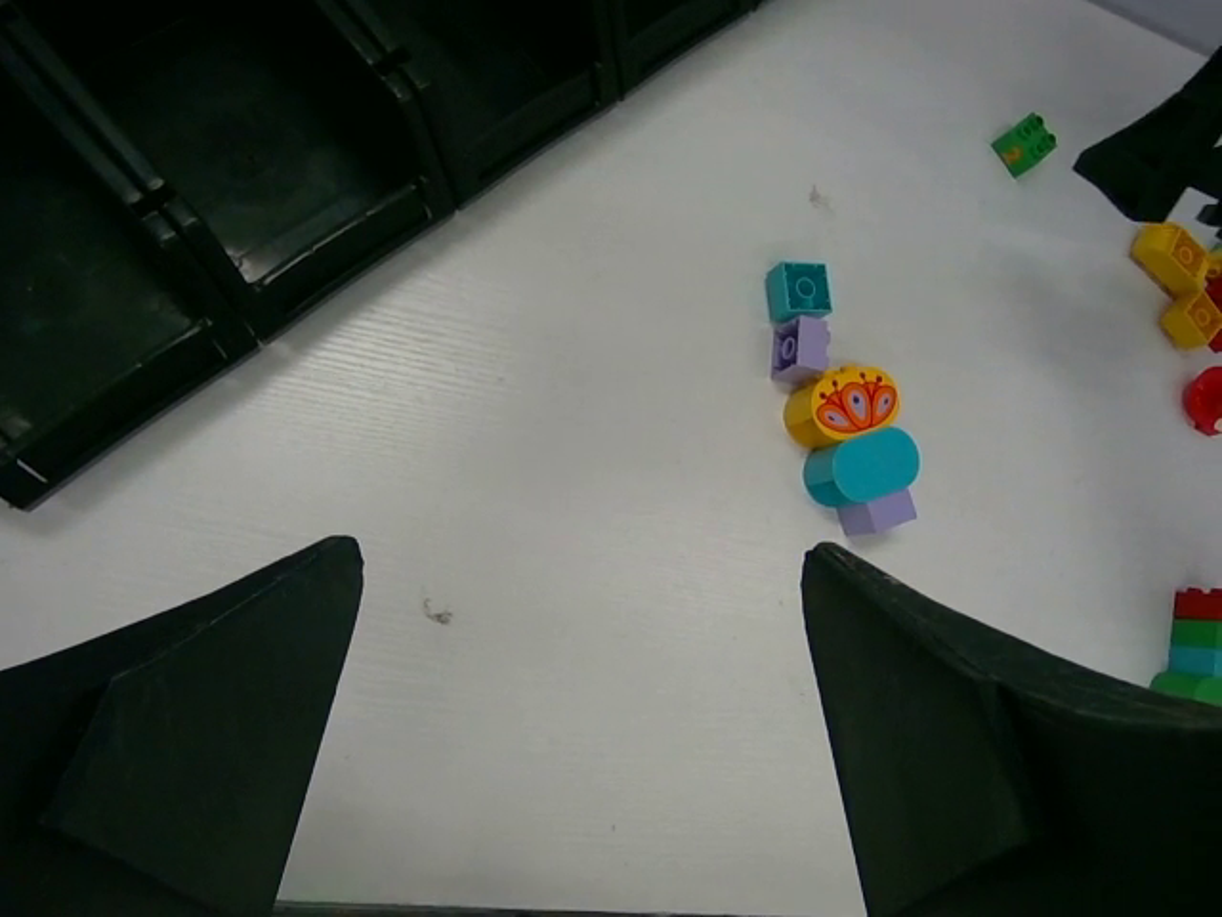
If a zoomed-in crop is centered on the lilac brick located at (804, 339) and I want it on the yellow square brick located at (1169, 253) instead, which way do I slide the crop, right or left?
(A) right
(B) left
(A) right

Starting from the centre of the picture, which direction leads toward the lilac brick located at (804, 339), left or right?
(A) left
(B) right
(B) right

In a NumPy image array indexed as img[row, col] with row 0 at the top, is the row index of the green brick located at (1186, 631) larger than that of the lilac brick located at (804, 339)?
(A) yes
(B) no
(A) yes

